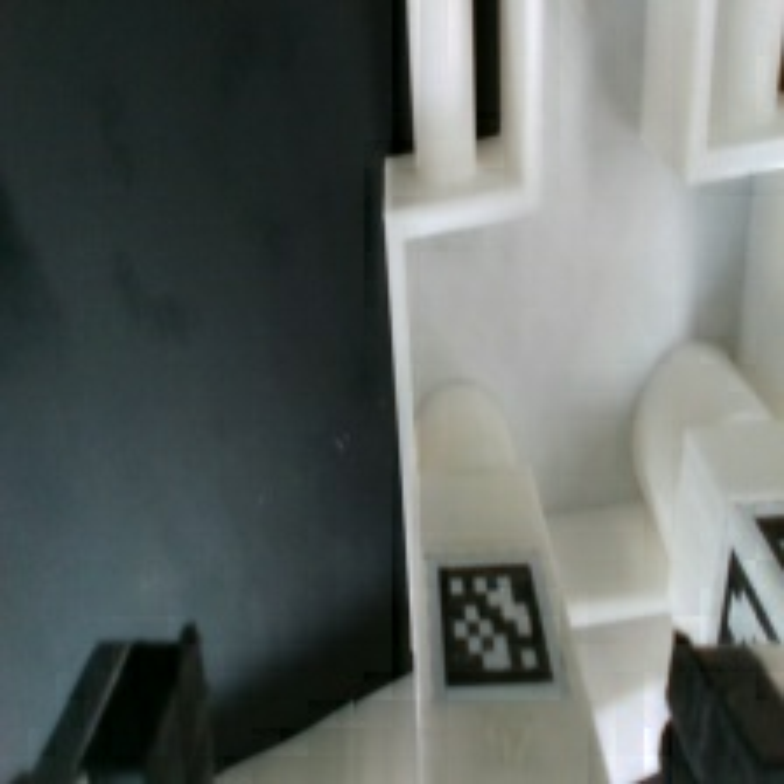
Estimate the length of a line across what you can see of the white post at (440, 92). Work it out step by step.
Actual size ≈ 1.4 cm
Opposite edges: (414, 92), (474, 92)
Apparent size = 474 - 414 = 60 px
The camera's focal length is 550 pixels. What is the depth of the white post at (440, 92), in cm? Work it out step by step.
Distance from the camera = focal length * actual size / apparent size = 550 * 1.4 / 60 = 12.8 cm
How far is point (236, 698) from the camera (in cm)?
19.5
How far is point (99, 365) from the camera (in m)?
0.16
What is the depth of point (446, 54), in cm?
12.7
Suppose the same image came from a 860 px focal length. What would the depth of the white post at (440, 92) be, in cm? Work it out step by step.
Distance from the camera = focal length * actual size / apparent size = 860 * 1.4 / 60 = 20.1 cm
